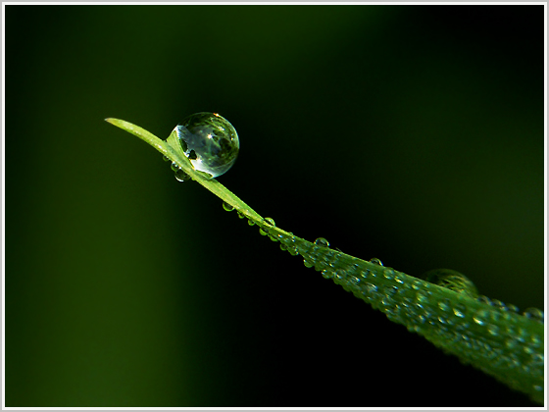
camera depth of the transparent sphere @ 209,142	32mm
